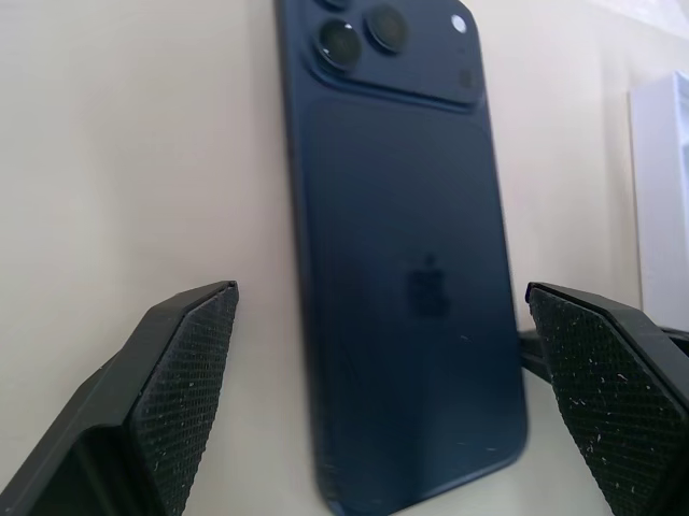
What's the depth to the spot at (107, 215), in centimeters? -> 9.4
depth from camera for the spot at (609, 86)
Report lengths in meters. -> 0.223
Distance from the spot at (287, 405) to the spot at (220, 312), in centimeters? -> 3.3
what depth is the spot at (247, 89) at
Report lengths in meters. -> 0.114
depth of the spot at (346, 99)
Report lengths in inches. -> 4.6
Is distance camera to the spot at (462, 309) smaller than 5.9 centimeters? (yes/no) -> no
